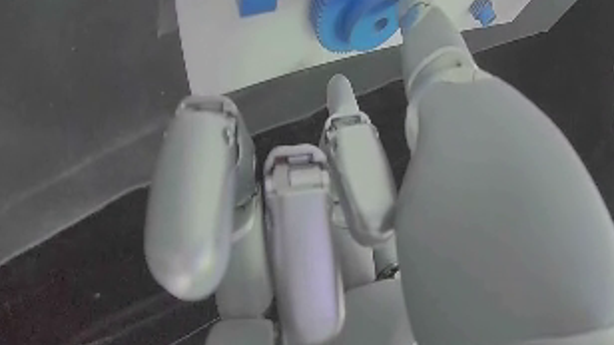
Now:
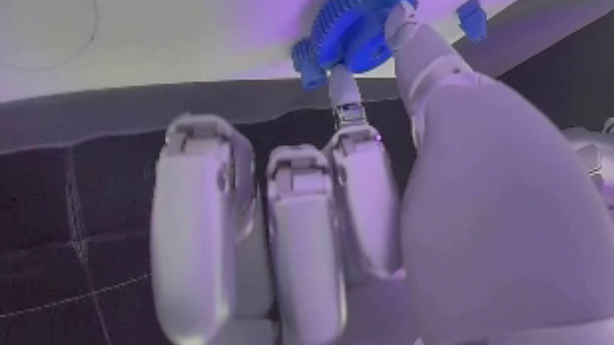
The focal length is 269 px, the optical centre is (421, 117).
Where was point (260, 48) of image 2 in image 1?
[455, 7]
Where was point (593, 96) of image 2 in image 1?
out of view
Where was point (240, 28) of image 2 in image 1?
out of view
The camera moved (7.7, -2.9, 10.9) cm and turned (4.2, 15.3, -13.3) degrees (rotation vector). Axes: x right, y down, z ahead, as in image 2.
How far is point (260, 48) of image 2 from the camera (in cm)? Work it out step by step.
Match in image 1: (455, 7)
Lens distortion: too large to triangulate
Depth by eye ≈ 13.9 cm
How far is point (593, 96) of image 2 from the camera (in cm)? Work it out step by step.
Match in image 1: out of view, so can't triangulate
Depth by eye ≈ 60.9 cm
